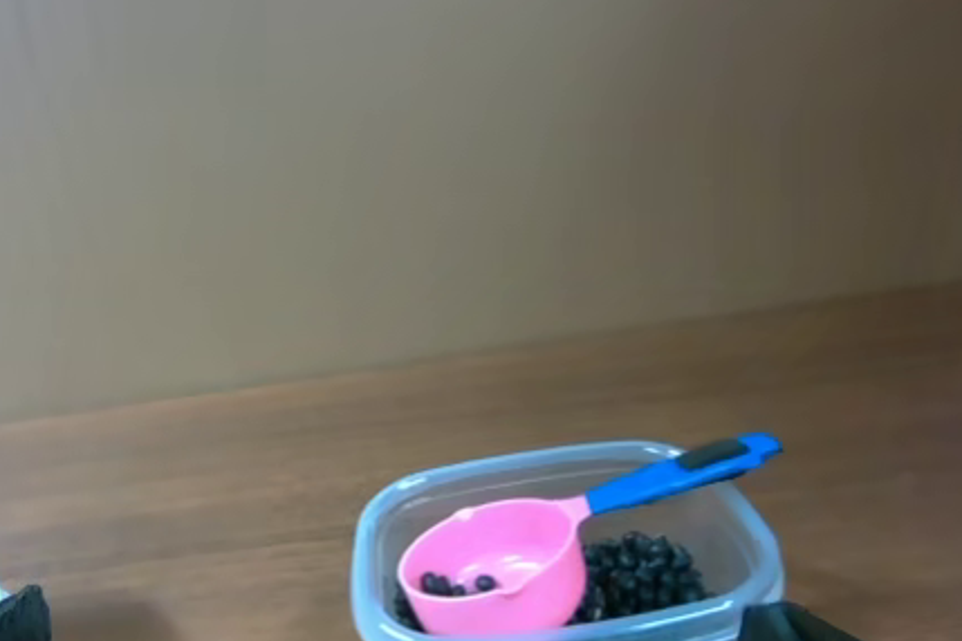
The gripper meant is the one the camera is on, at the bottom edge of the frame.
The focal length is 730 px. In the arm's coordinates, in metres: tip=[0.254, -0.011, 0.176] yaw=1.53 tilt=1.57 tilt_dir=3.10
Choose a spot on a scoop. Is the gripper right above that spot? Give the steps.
Scoop: pixel (507, 541)
Spot straight below the gripper: below the picture
Error right in the picture: about 0.026 m
Error up in the picture: about 0.182 m
Picture right, in the arm's axes = (cos(yaw), sin(yaw)) = (cos(1.53), sin(1.53)) = (0.041, 0.999)
Picture up, in the arm's axes = (-sin(yaw), cos(yaw)) = (-0.999, 0.041)
Move = error right * picture right + error up * picture up = 0.026 * (0.041, 0.999) + 0.182 * (-0.999, 0.041) = (-0.181, 0.033) m
Target = tip + move = (0.254, -0.011) + (-0.181, 0.033) = (0.073, 0.022) m
Distance to move = sqrt((-0.181)^2 + 0.033^2) = 0.184 m
Lined up (within 0.02 m)? 0.184 >= 0.02, so no
